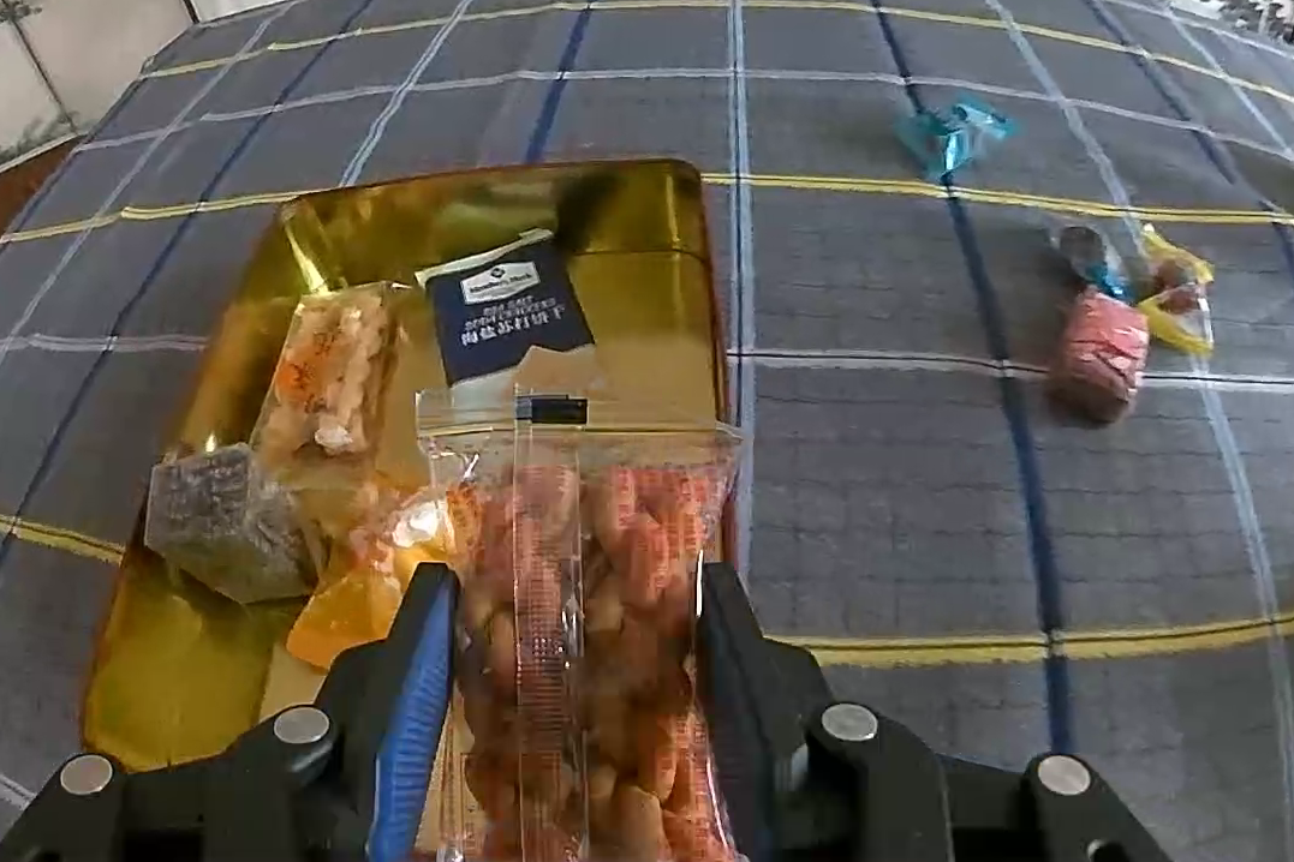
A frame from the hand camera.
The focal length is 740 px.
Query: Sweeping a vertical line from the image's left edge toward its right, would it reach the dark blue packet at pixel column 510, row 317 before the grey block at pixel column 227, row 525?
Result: no
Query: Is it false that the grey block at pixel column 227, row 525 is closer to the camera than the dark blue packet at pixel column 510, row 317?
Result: no
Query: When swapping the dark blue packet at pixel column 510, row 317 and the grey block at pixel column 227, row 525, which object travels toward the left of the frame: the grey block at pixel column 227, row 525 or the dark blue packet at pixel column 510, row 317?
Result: the dark blue packet
